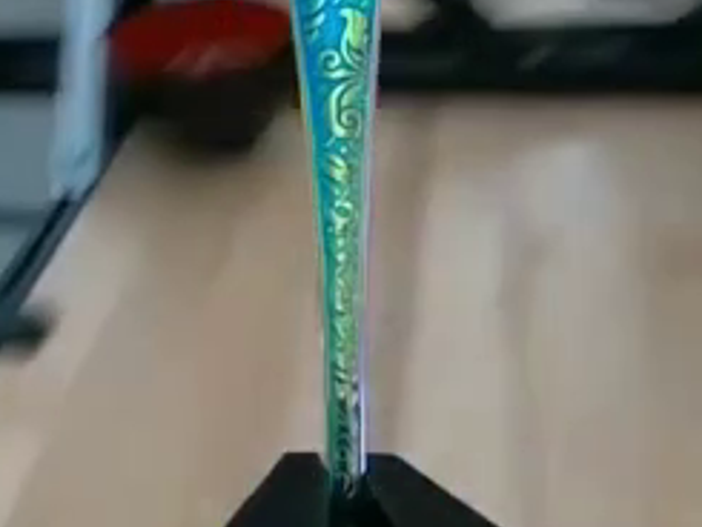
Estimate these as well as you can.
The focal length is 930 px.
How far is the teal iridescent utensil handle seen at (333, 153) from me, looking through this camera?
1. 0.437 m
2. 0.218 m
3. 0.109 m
3. 0.109 m
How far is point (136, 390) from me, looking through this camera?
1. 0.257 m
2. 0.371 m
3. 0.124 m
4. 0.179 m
2. 0.371 m
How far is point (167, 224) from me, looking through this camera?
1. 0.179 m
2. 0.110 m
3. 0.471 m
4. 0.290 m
3. 0.471 m
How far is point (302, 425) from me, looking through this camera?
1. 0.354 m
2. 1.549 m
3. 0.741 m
1. 0.354 m
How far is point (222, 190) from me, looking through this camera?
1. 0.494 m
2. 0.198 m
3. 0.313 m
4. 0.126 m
1. 0.494 m
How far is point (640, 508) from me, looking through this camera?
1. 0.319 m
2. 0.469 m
1. 0.319 m
